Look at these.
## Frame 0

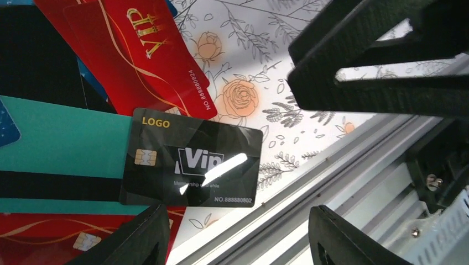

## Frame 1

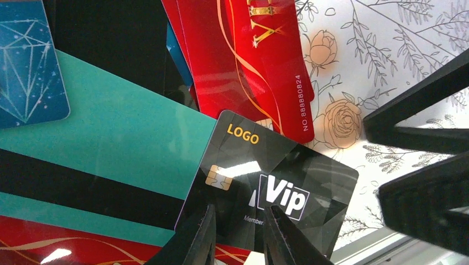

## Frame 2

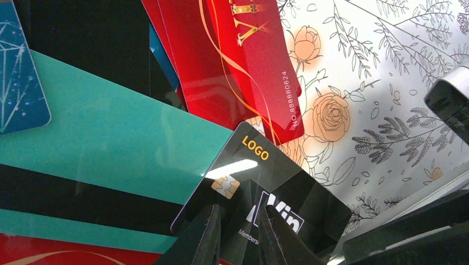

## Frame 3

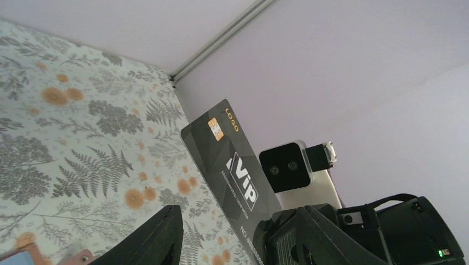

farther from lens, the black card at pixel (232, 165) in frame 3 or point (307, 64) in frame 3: point (307, 64) in frame 3
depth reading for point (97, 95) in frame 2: 82 mm
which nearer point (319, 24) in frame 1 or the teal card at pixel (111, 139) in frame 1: the teal card at pixel (111, 139) in frame 1
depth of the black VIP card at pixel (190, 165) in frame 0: 147 mm
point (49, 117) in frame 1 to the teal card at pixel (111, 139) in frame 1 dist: 19 mm
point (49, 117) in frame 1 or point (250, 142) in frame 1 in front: point (49, 117) in frame 1
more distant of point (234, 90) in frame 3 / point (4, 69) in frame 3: point (234, 90) in frame 3
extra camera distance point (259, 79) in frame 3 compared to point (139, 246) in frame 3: 672 mm
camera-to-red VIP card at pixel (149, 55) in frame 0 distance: 140 mm
